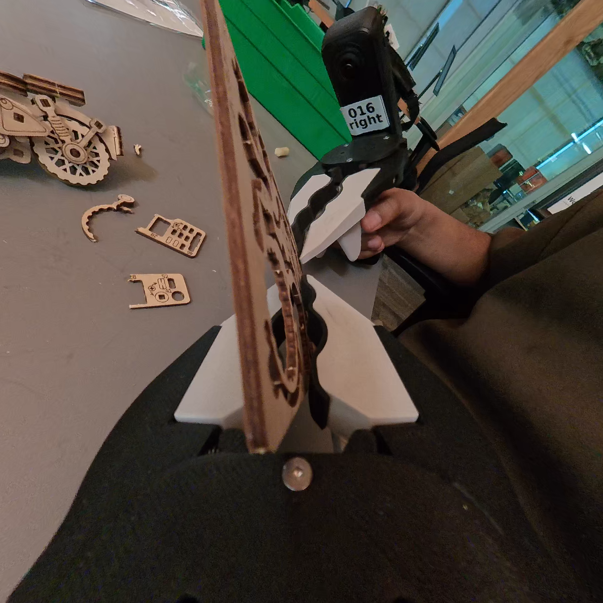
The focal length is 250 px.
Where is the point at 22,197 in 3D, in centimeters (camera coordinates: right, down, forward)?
(-15.0, -5.6, 13.6)

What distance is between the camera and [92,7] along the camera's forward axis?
0.262m

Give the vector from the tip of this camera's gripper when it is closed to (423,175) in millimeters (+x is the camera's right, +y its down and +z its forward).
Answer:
(939, -956, 1789)

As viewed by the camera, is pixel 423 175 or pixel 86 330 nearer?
pixel 86 330

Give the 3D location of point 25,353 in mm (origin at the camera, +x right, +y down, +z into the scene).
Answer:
(-117, 22, 107)

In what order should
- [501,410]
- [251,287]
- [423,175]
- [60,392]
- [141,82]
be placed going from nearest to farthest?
[251,287] < [60,392] < [501,410] < [141,82] < [423,175]

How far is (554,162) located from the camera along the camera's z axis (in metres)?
4.067

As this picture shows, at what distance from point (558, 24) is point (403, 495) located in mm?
3062

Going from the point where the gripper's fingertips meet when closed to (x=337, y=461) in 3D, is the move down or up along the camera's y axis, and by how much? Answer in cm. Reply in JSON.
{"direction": "down", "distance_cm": 4.7}

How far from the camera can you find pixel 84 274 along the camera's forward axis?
5.32 inches

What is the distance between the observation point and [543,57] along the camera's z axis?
1.781 m

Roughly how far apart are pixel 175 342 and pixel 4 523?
8.3cm

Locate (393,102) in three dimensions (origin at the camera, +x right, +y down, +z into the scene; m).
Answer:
(0.079, -0.170, 0.216)

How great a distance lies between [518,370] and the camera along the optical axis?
18.6cm

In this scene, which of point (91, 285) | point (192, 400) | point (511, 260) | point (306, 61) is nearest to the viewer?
point (192, 400)

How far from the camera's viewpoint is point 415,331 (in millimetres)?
300

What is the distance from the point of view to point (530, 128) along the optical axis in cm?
418.3

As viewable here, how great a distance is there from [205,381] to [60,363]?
0.288 ft

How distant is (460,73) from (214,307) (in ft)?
20.085

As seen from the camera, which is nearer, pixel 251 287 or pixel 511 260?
pixel 251 287

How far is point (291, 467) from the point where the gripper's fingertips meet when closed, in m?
0.112

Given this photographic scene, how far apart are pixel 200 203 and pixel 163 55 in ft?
0.771

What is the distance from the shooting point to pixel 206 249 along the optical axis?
0.628ft

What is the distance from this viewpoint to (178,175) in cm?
21.3

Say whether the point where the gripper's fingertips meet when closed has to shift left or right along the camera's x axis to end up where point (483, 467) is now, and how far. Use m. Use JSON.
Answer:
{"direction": "right", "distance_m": 0.040}

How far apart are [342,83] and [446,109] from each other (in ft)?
18.208

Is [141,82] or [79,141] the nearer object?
[79,141]
